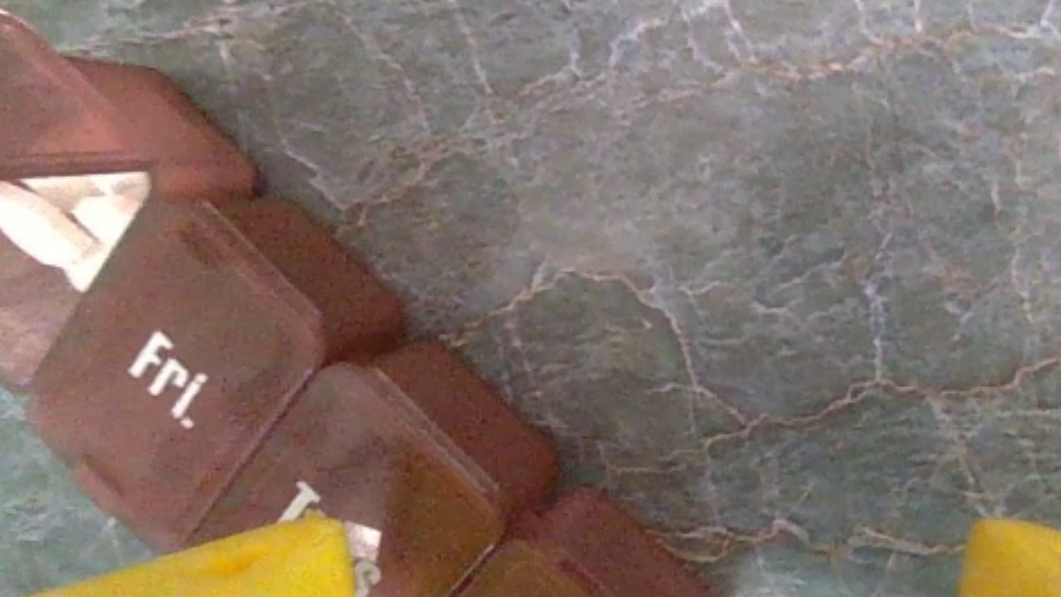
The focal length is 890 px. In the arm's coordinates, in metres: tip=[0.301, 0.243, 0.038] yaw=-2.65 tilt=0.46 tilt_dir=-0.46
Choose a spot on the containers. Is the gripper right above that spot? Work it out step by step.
Containers: pixel (263, 374)
Spot straight below the gripper: (702, 491)
Offset right in the picture ≈ -0.047 m
Offset up in the picture ≈ 0.018 m
Picture right, in the arm's axes = (cos(yaw), sin(yaw)) = (cos(-2.65), sin(-2.65)) = (-0.882, -0.472)
Picture up, in the arm's axes = (-sin(yaw), cos(yaw)) = (0.472, -0.882)
Move = offset right × picture right + offset up × picture up = -0.047 × (-0.882, -0.472) + 0.018 × (0.472, -0.882) = (0.050, 0.006) m
Target = tip + move = (0.301, 0.243) + (0.050, 0.006) = (0.351, 0.249) m
Distance to move = √(0.050² + 0.006²) = 0.050 m
Lined up (within 0.02 m)? 0.050 ≥ 0.02, so no
